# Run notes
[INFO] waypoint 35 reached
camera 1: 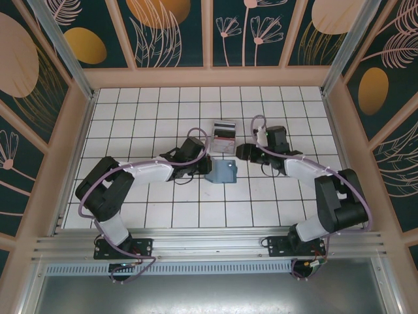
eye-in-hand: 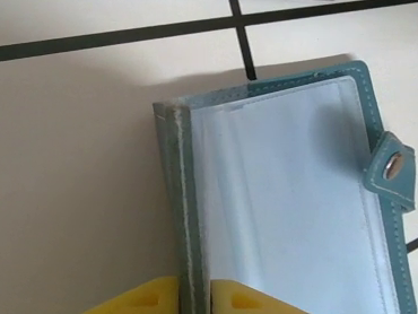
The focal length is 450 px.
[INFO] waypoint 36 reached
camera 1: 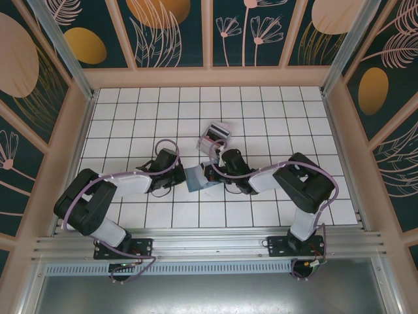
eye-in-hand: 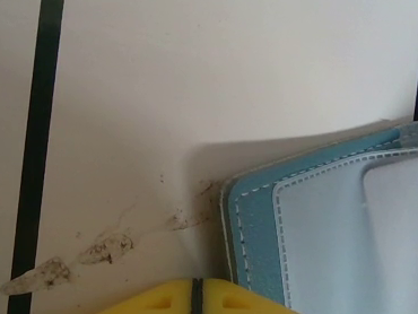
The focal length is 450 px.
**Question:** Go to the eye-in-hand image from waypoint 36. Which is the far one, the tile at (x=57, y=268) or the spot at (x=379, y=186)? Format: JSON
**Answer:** {"result": "spot at (x=379, y=186)"}

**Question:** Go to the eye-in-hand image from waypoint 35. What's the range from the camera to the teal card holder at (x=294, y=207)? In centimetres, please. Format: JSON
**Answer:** {"result_cm": 14.7}

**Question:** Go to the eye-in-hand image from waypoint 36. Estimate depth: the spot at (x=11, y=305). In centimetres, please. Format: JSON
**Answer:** {"result_cm": 7.9}

